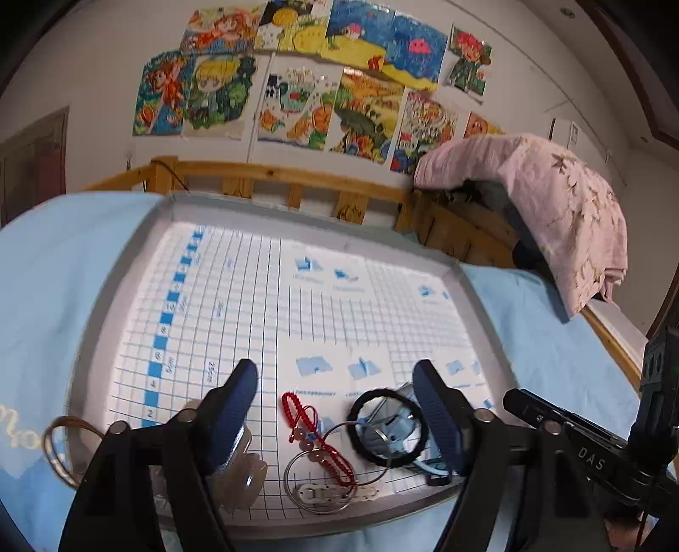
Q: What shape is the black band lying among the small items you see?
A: A round ring
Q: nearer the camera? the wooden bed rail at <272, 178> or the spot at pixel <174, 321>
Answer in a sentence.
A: In the comparison between the wooden bed rail at <272, 178> and the spot at pixel <174, 321>, the closer to the camera is the spot at pixel <174, 321>.
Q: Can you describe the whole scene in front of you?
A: A shallow tray lined with a printed grid sits on a light blue bedsheet, holding a few small items such as a red braided cord, metal-looking rings and a black band. My dark gripper fingers reach in from the bottom of the view. Behind the bed, colourful pictures are stuck to a white wall, and a pink floral cloth is draped at the right.
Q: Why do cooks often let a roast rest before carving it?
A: Resting helps the meat hold on to its juices when it is cut.
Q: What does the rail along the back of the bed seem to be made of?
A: It seems to be made of light-coloured wood.
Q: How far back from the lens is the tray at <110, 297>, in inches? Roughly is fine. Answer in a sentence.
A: Measured from the camera, the tray at <110, 297> is 5 inches away.
